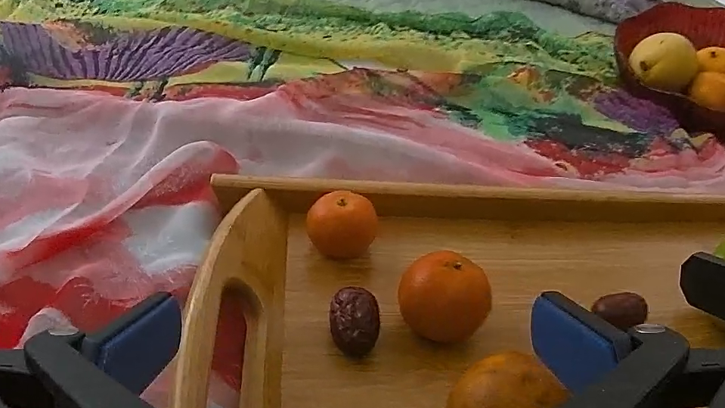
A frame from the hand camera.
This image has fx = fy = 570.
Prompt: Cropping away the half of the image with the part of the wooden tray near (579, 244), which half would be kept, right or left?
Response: Left

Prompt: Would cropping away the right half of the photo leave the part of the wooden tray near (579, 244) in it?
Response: No

